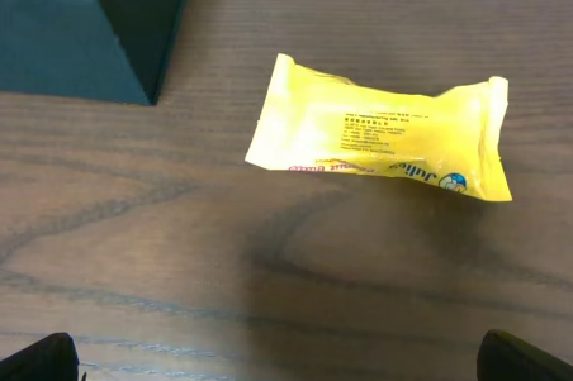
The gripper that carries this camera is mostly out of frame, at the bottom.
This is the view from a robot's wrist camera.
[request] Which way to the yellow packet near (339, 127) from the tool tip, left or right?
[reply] Easy: right.
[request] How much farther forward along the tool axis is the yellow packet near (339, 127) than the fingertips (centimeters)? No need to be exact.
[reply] I'd say 13 cm.
